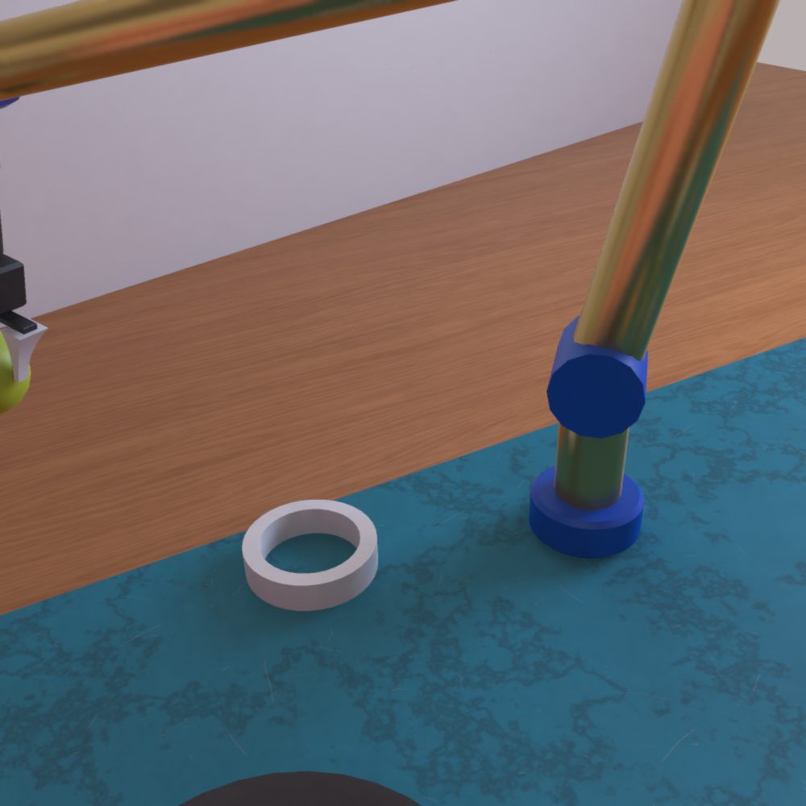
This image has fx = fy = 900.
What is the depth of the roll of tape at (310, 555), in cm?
66.5
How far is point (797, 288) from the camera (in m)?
2.611
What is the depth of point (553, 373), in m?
0.620
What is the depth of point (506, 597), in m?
0.652
